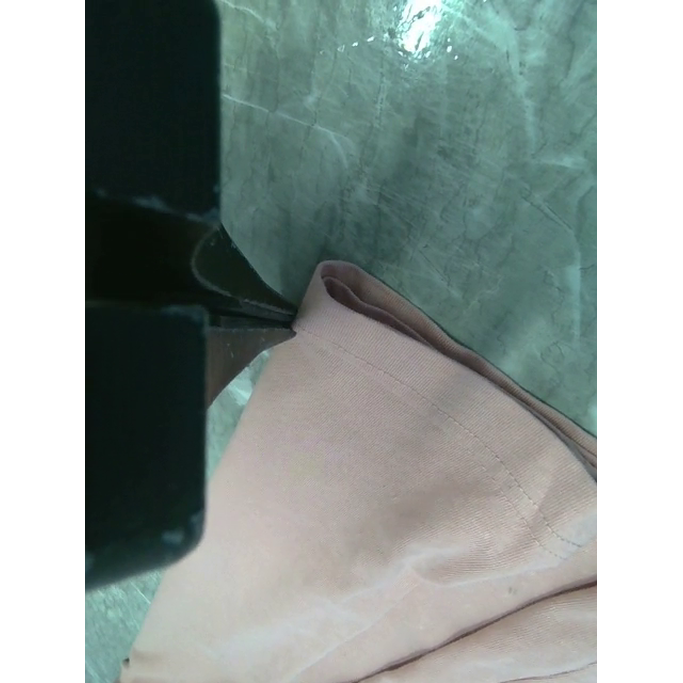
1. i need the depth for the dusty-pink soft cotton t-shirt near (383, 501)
Its depth is about 166 millimetres.
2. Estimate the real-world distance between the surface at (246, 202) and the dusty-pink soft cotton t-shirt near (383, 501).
Estimated: 124 millimetres.
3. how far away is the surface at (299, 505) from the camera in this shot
The depth is 191 millimetres.
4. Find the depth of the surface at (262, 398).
About 174 millimetres.
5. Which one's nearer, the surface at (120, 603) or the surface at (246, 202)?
Looks like the surface at (246, 202).
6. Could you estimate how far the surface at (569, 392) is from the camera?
Roughly 123 millimetres.
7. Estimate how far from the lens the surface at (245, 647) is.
It's 270 millimetres away.
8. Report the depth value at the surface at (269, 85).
Its depth is about 122 millimetres.
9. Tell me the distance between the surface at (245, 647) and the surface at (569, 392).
Close to 269 millimetres.
